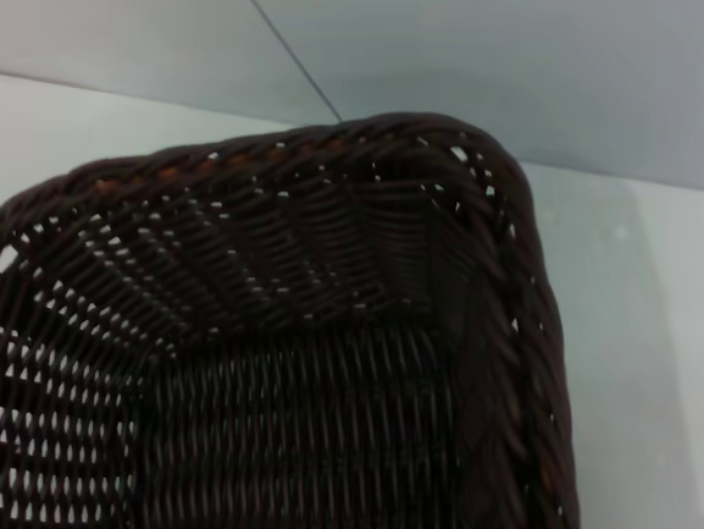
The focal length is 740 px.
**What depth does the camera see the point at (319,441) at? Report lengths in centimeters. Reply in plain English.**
The range from the camera to the point at (319,441) is 31.2 cm.

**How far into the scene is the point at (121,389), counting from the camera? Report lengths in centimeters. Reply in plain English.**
The z-distance from the camera to the point at (121,389) is 34.3 cm.

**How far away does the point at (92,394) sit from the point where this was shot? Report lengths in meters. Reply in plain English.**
The camera sees the point at (92,394) at a depth of 0.332 m.

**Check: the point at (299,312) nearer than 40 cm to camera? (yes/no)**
Yes.

